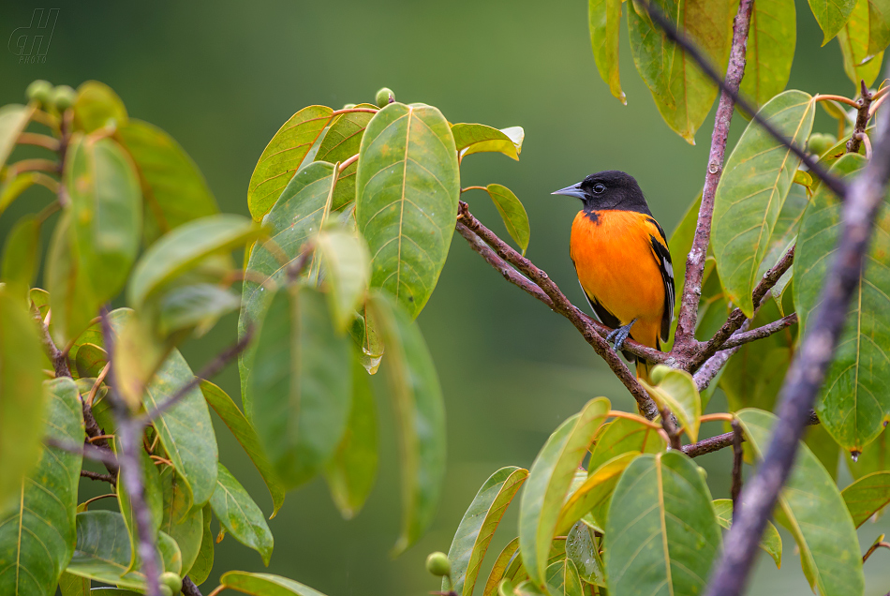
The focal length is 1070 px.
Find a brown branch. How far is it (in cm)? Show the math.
Pixel: (562, 308)
Opposite edges: (461, 201), (658, 413)
Size in pixels = √((658 − 461)² + (413 − 201)²) = 289 px
Physical size ≈ 15.0 cm
Depth = focal length × physical size ÷ size in pixels = 1070 × 15.0 ÷ 289 = 55.5 cm
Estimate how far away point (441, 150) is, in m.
0.477
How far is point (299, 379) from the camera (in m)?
0.384
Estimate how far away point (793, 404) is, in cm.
36.0
